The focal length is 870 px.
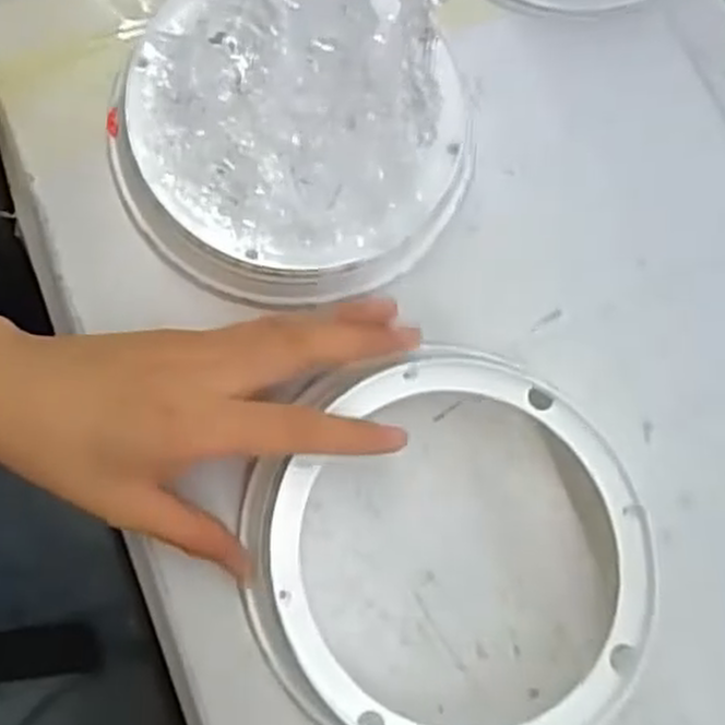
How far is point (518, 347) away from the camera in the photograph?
0.386 m

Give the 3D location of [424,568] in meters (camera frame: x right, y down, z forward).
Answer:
(0.022, 0.079, 0.369)

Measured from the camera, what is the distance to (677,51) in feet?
1.322

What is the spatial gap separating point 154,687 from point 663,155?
0.396 metres

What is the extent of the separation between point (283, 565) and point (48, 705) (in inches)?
9.92

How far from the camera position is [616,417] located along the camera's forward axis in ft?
1.276

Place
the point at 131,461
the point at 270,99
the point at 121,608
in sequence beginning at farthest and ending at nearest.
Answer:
the point at 121,608 > the point at 270,99 > the point at 131,461

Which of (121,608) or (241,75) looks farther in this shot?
(121,608)

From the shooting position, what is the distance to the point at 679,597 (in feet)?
1.271

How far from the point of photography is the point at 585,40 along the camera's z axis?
39.9 cm

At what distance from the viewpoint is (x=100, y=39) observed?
0.373 metres

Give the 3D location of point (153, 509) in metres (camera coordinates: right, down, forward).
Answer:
(-0.075, 0.052, 0.314)

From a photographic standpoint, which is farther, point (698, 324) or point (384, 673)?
point (698, 324)

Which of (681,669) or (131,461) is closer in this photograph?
(131,461)

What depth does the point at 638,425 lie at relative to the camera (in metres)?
0.390

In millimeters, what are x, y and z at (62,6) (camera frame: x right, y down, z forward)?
(-137, -164, 366)

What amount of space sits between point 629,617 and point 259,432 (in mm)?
149

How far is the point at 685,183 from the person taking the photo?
401 millimetres

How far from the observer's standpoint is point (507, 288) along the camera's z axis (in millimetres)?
390

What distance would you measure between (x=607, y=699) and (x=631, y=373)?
125 mm

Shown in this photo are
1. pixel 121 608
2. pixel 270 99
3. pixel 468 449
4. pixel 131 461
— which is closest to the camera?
pixel 131 461

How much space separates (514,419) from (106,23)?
0.825ft

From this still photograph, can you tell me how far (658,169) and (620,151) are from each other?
0.059 feet
